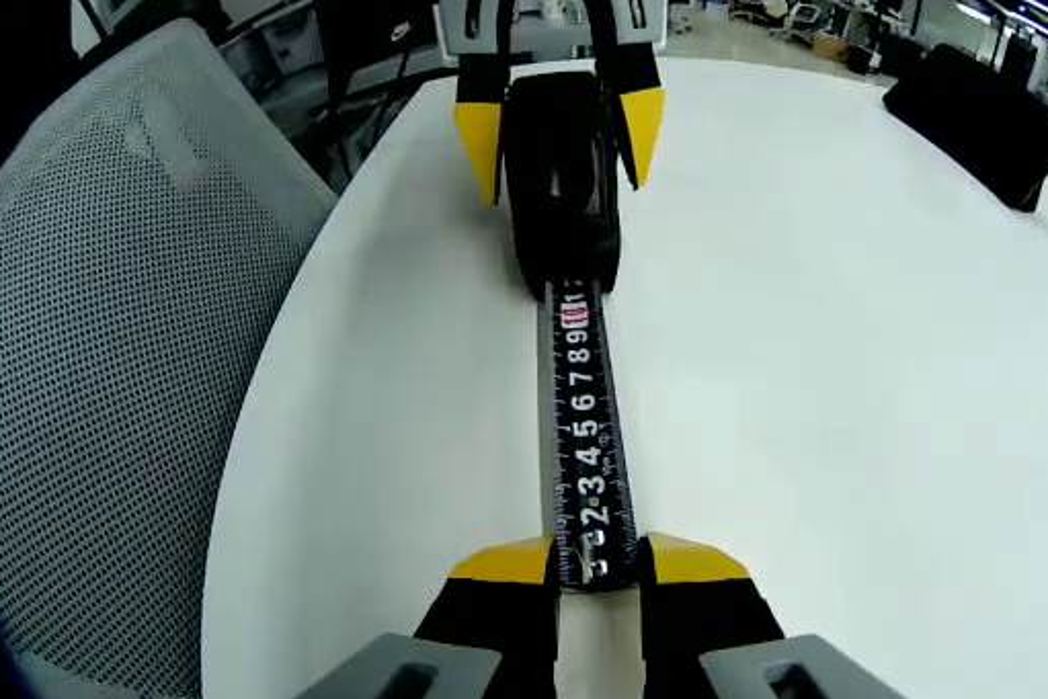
[request] I need the width of the numbered blade. Measure in centimetres.
[reply] 2.1
[request] What's the range from the camera to the numbered blade (centimetres)?
[reply] 12.9
